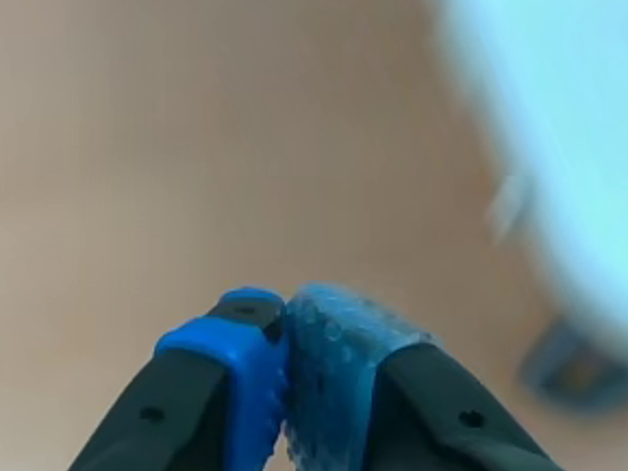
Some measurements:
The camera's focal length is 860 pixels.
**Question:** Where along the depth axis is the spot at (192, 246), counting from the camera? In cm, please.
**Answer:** The depth of the spot at (192, 246) is 49.5 cm.

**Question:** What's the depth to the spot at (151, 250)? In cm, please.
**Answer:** Judging by eye, the spot at (151, 250) is 49.8 cm from the camera.

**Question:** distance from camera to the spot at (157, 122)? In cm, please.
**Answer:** Measured from the camera, the spot at (157, 122) is 52.3 cm away.

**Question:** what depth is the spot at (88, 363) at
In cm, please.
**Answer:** Seen from the camera, the spot at (88, 363) lies at a depth of 47.8 cm.

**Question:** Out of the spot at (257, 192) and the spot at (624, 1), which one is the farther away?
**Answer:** Of the spot at (257, 192) and the spot at (624, 1), the one with the larger depth is the spot at (257, 192).

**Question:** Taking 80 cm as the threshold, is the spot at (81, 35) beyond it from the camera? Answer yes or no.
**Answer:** No

